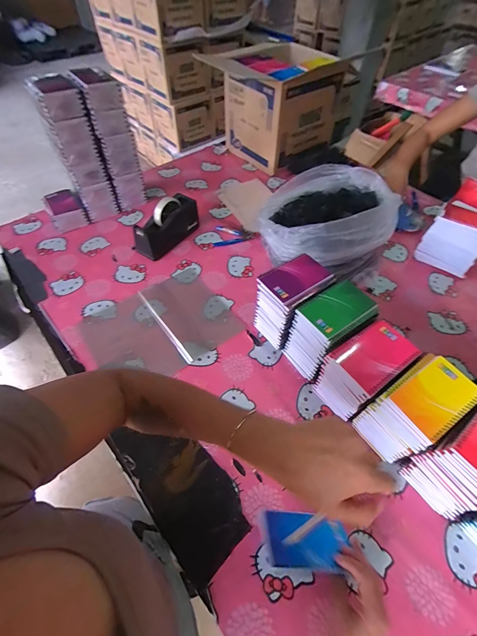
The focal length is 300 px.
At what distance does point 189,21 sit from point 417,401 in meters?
2.700

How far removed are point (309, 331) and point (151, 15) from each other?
2507 mm

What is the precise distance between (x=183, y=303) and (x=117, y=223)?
41.6cm

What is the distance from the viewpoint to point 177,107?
2.185 m

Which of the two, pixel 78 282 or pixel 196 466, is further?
pixel 78 282

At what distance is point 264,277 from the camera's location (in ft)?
1.980

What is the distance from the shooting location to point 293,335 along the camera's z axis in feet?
2.040

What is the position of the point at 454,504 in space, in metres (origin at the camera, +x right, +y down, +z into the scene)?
(0.334, 0.288, 0.467)

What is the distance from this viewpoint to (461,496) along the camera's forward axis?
44.5 centimetres

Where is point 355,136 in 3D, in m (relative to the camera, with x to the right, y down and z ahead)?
(0.934, -1.453, 2.419)

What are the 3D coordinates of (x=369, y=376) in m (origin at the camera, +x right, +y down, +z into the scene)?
(0.211, 0.093, 0.485)

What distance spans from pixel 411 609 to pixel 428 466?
199mm

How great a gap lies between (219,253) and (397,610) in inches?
32.15

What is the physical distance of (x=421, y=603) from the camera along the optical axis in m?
0.443

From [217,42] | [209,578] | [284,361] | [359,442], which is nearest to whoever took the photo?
[359,442]

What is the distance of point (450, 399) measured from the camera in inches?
18.20

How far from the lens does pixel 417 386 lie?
0.475 m

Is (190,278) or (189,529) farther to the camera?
(190,278)

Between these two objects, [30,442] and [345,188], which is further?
[345,188]

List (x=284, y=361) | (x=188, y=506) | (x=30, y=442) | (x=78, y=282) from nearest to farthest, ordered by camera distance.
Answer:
(x=30, y=442)
(x=188, y=506)
(x=284, y=361)
(x=78, y=282)

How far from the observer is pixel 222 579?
45.6 cm

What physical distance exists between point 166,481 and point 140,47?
2.622m

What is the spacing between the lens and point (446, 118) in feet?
3.299
